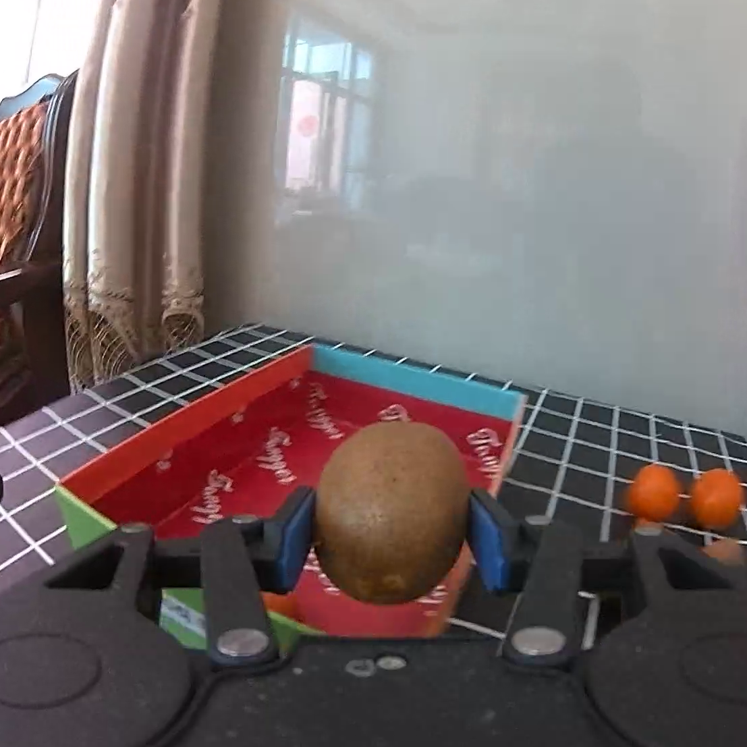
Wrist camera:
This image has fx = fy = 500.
Question: Can you tell me if the box located at [234, 451] is right or left of the kiwi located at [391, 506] in this shot?
A. left
B. right
Answer: A.

Question: Is the kiwi narrow enough for a parallel gripper with a 0.02 meters stroke?
A. No
B. Yes
Answer: A.

Question: To end up at the box located at [234, 451], does the kiwi have to move farther from the camera or closer to it?
A. farther
B. closer
Answer: A.

